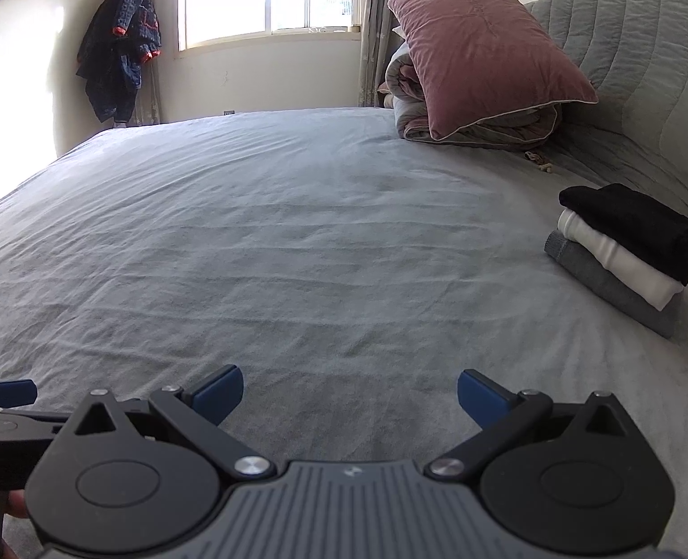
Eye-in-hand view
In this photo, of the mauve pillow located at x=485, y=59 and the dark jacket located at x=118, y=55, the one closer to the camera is the mauve pillow.
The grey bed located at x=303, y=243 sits 386 mm from the camera.
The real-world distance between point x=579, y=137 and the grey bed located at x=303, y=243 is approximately 842 mm.
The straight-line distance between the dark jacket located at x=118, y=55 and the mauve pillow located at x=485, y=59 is 2314 mm.
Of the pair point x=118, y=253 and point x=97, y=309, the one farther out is point x=118, y=253.
